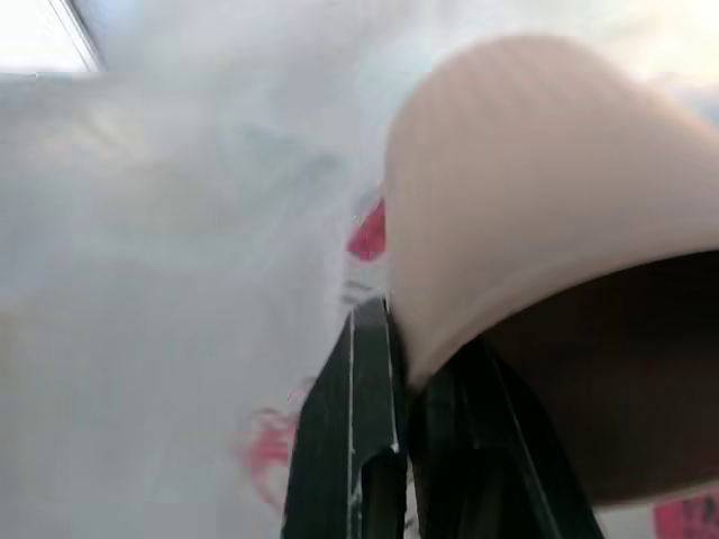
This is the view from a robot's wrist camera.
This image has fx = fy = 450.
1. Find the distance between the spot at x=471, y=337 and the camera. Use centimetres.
6.3
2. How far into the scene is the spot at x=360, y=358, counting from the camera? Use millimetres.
67
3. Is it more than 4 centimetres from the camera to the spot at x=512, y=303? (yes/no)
yes
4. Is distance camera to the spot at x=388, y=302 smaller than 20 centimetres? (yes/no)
yes
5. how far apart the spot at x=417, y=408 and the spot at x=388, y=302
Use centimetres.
2.5
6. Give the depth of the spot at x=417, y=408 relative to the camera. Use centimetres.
6.5
